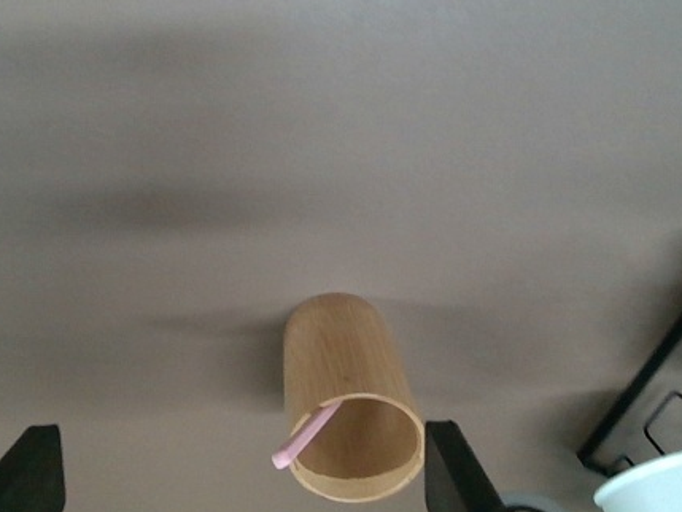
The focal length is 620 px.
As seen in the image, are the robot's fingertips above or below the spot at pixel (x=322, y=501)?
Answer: Above
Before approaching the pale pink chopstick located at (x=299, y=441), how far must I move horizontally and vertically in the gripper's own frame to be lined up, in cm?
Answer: Right 2.0 centimetres / down 9.4 centimetres
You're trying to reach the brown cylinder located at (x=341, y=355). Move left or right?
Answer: Right
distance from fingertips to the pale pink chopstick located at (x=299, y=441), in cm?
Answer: Roughly 19.9 centimetres
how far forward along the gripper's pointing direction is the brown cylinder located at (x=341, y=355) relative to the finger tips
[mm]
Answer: Roughly 214 millimetres
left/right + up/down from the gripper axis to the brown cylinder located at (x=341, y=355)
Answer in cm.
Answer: Right 4.6 centimetres / down 5.8 centimetres
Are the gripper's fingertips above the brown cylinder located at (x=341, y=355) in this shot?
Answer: No
